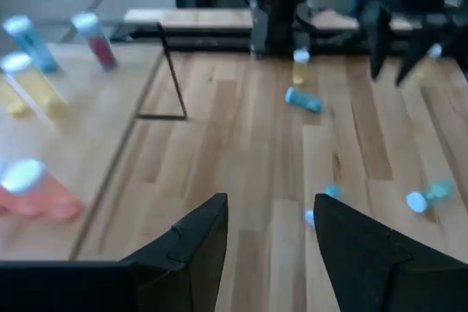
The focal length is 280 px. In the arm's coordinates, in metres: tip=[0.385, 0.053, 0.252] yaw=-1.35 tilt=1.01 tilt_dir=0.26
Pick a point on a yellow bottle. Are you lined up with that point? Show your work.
Yellow bottle: pixel (18, 68)
Spot straight below the gripper: below the picture
Error right in the picture ≈ -0.238 m
Error up in the picture ≈ 0.181 m
Picture right, in the arm's axes = (cos(yaw), sin(yaw)) = (cos(-1.35), sin(-1.35)) = (0.219, -0.976)
Picture up, in the arm's axes = (-sin(yaw), cos(yaw)) = (0.976, 0.219)
Move = error right × picture right + error up × picture up = -0.238 × (0.219, -0.976) + 0.181 × (0.976, 0.219) = (0.125, 0.272) m
Target = tip + move = (0.385, 0.053) + (0.125, 0.272) = (0.510, 0.325) m
Distance to move = √(0.125² + 0.272²) = 0.299 m
Lined up (within 0.02 m)? 0.299 ≥ 0.02, so no
